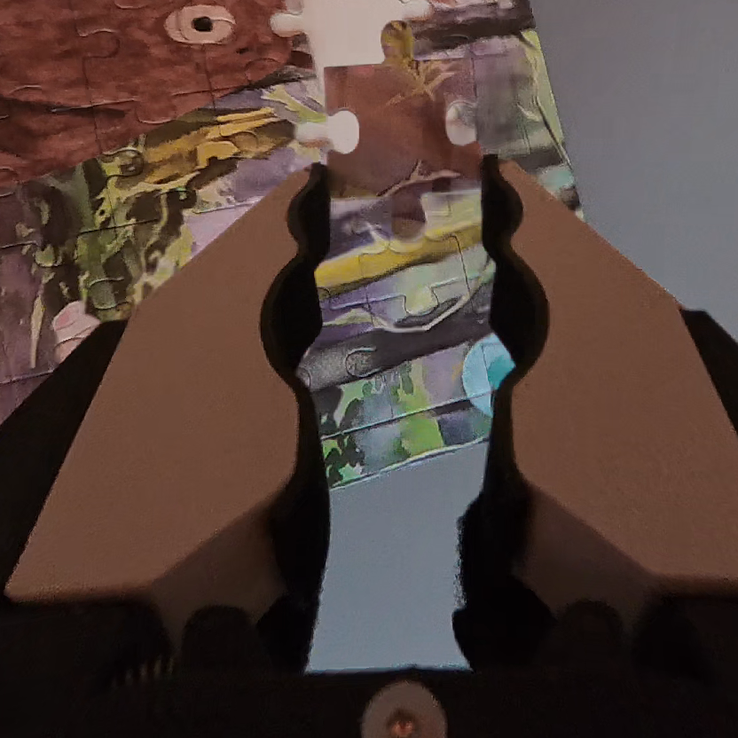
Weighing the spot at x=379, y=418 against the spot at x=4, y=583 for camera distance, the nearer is the spot at x=4, y=583.
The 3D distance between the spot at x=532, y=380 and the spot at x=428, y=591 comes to 14.4 centimeters.
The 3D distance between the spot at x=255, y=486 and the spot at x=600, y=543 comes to 3.4 centimeters.
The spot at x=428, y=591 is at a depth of 21.7 centimeters.
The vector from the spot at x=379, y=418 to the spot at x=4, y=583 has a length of 14.5 centimeters.
